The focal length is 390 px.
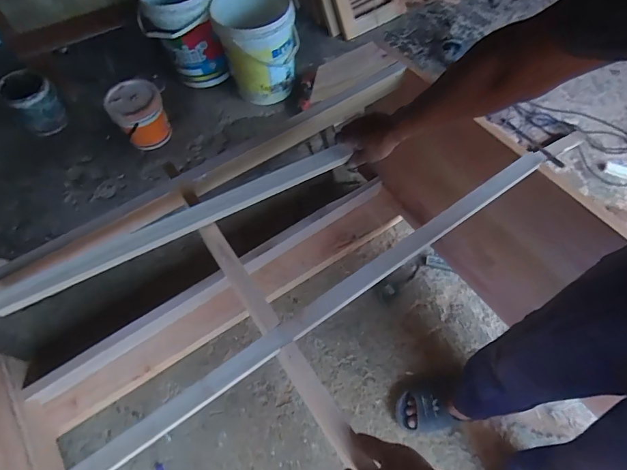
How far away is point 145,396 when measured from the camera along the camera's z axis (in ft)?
3.611

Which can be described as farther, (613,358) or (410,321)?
(410,321)

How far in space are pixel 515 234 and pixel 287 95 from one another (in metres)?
1.144

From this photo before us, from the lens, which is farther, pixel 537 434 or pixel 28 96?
pixel 28 96

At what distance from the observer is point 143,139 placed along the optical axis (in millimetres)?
1453

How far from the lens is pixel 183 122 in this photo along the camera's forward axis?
1.568 metres

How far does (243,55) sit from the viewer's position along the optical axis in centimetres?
141.2

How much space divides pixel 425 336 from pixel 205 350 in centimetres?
66.7

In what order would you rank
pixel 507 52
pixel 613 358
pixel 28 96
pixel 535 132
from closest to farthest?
pixel 507 52 → pixel 613 358 → pixel 28 96 → pixel 535 132

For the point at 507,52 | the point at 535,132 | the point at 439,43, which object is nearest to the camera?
the point at 507,52

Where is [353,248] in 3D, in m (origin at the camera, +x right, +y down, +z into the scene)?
(0.134, 0.047, 1.303)

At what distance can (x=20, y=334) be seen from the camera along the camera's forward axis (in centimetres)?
111.3

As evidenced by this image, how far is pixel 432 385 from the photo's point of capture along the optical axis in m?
1.091

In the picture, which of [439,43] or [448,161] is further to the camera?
[439,43]

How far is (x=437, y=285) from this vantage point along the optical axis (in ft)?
4.164

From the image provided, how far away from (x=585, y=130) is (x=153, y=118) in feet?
5.613

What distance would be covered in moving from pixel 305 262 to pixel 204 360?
1.368 ft

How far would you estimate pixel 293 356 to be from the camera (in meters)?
0.600

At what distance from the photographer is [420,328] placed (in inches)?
47.34

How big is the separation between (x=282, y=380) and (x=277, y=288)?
10.51 inches

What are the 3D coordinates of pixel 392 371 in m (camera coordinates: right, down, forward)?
(0.231, 0.398, 1.132)

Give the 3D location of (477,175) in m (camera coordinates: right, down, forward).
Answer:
(0.354, -0.128, 0.825)

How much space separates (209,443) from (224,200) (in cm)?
72.3
